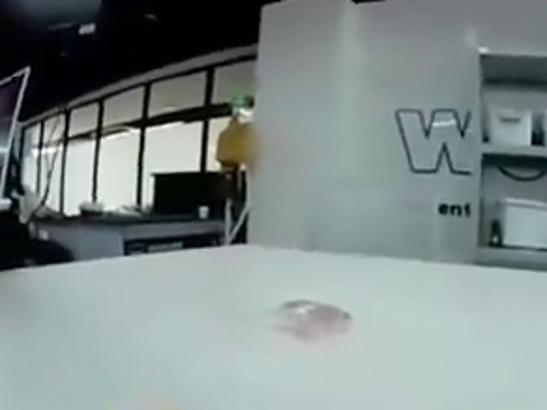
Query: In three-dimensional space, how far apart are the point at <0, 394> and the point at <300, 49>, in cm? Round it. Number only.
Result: 301
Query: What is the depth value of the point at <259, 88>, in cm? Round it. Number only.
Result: 304
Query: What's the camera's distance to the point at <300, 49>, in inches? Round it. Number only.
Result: 114
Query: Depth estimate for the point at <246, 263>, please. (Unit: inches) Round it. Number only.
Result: 35
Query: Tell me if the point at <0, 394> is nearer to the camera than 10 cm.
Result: no
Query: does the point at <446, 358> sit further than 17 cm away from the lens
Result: yes
